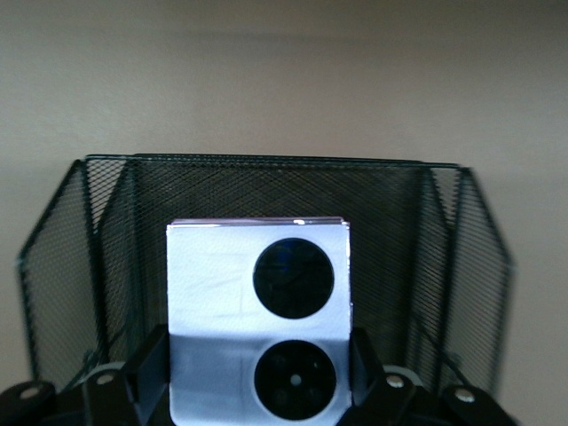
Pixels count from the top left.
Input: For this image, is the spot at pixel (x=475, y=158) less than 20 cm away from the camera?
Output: Nope
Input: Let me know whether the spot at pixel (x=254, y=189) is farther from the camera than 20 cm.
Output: Yep
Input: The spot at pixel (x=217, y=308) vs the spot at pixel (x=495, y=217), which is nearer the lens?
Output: spot at pixel (x=217, y=308)
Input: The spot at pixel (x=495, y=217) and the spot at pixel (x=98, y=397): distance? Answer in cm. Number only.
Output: 30.6
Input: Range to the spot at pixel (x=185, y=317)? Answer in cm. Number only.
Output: 13.5
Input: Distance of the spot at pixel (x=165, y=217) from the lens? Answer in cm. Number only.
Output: 28.1
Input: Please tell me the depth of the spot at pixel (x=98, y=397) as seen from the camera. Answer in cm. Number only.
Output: 10.1
